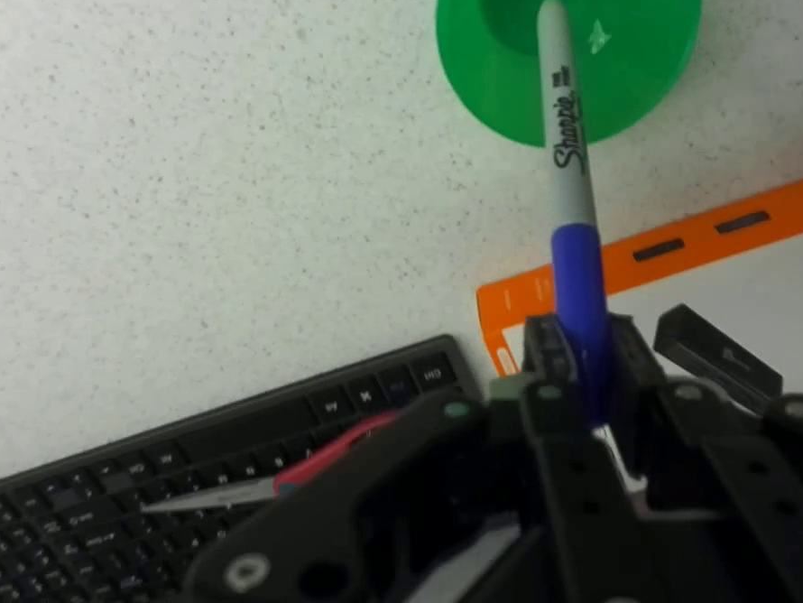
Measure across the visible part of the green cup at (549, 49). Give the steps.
Actual size ≈ 8.9 cm
Endpoints: (438, 49), (691, 49)
Apparent size = 691 − 438 = 253 px
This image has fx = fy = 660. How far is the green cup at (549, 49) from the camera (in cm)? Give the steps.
Depth = focal length × actual size / apparent size = 660 × 8.9 / 253 = 23.2 cm
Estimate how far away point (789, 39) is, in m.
0.276
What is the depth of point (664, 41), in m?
0.235
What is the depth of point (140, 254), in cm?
32.5
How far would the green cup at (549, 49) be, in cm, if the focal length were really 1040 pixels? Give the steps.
Depth = focal length × actual size / apparent size = 1040 × 8.9 / 253 = 36.6 cm
